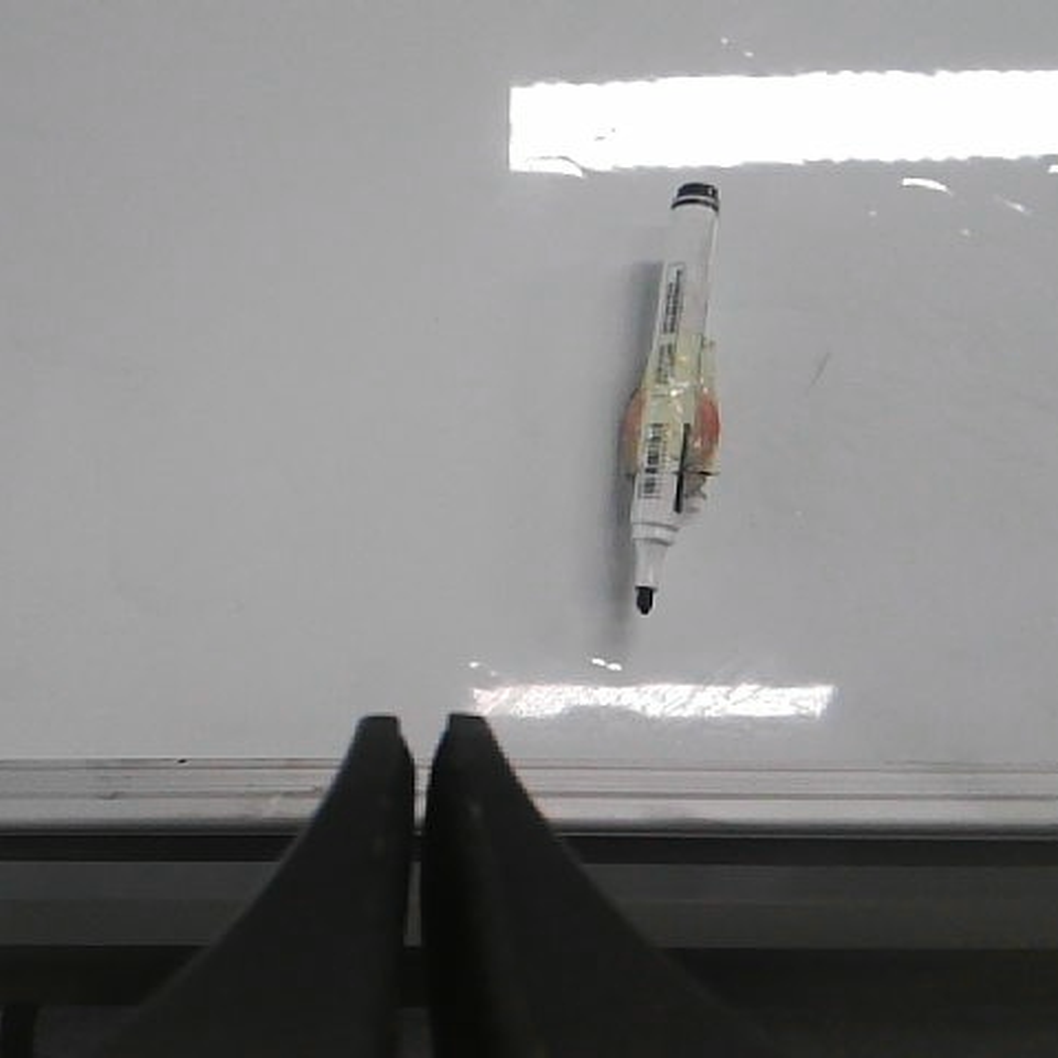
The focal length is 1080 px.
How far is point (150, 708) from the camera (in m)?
0.33
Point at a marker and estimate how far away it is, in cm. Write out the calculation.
Location: (677, 424)
Opposite edges: (668, 547), (696, 184)
Span in the image = sqrt((696 - 668)^2 + (547 - 184)^2) = 364 px
True span ≈ 11.7 cm
Distance from the camera = focal length * true span / span in the image = 1080 * 11.7 / 364 = 34.7 cm
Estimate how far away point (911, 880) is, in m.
0.34
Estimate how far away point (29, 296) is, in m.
0.36
